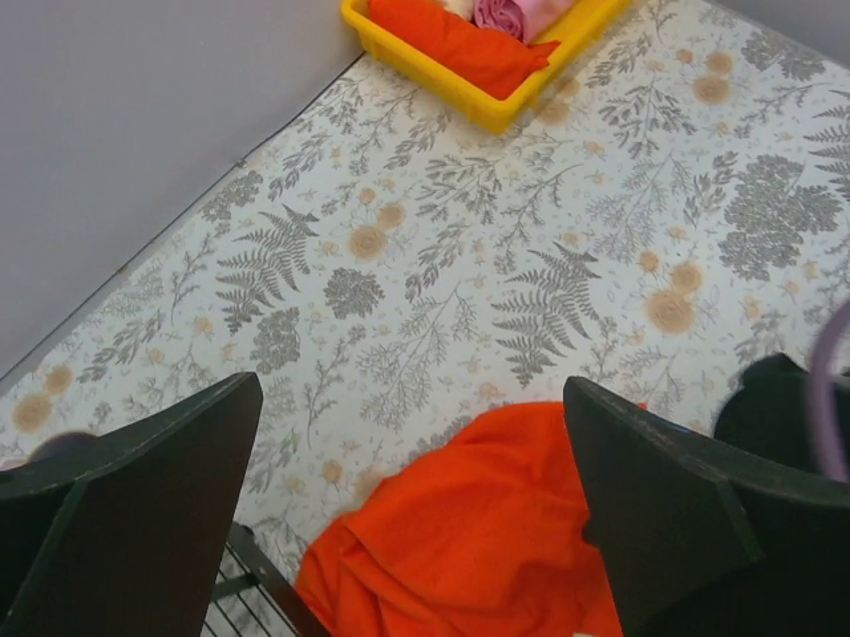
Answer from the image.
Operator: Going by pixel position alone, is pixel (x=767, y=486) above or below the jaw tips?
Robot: below
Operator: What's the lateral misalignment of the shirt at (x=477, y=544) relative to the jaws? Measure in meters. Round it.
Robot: 0.05 m right
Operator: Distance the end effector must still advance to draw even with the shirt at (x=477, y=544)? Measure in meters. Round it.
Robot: 0.05 m
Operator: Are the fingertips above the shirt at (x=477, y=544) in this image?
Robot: yes
